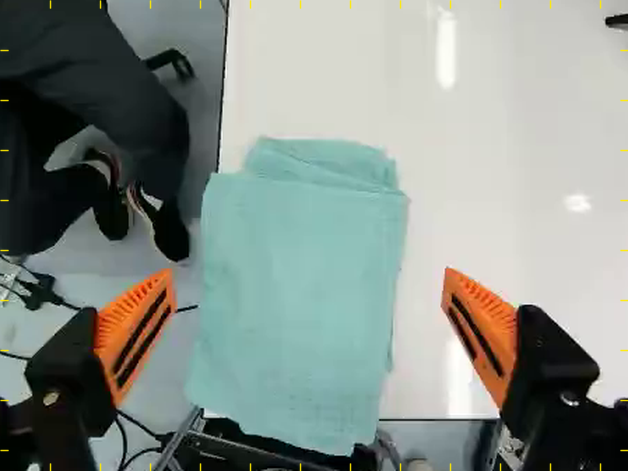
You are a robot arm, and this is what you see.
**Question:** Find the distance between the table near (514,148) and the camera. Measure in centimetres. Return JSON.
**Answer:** {"result_cm": 35.9}

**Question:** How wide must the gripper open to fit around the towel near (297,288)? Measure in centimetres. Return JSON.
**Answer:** {"result_cm": 18.3}

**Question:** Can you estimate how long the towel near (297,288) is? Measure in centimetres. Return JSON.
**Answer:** {"result_cm": 28.1}

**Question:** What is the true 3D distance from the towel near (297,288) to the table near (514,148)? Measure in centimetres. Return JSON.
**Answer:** {"result_cm": 27.5}

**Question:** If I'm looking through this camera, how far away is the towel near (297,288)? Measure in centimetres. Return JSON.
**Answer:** {"result_cm": 31.3}

